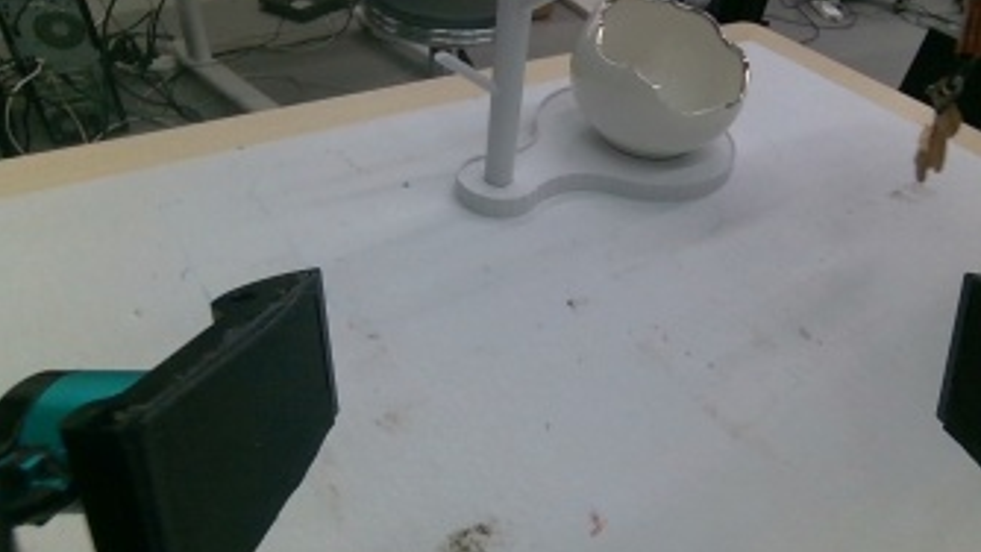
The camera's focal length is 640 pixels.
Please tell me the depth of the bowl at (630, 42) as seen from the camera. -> It's roughly 0.499 meters from the lens.
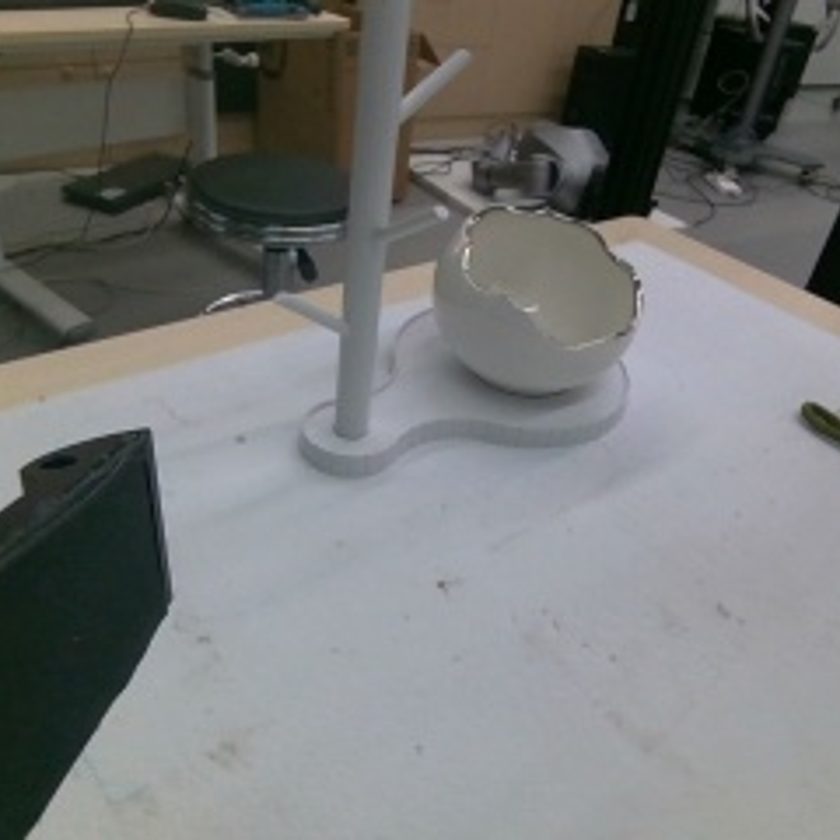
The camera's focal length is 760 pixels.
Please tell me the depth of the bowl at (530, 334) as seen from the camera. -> It's roughly 0.447 meters from the lens.
